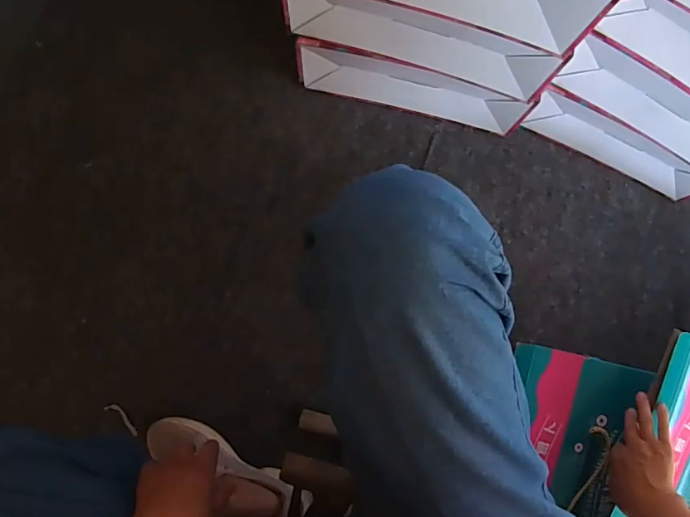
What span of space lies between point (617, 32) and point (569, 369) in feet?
1.40

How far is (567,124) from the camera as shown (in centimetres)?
70.2

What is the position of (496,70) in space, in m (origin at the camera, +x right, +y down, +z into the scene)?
(0.182, -0.233, 0.578)

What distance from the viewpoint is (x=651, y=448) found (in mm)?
448

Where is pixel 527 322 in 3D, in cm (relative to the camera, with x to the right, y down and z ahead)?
(26.3, 9.0, 70.1)

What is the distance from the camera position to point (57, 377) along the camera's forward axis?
66.4 cm

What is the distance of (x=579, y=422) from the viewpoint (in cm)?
60.4

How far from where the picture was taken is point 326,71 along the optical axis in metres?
0.70

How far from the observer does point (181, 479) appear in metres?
0.41

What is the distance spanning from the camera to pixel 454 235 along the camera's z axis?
258 mm

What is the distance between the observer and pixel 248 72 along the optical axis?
74.9 centimetres

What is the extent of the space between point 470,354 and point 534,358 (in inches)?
16.66

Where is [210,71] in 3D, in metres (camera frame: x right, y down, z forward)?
(-0.212, -0.296, 0.749)

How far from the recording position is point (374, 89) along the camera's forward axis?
0.72 m
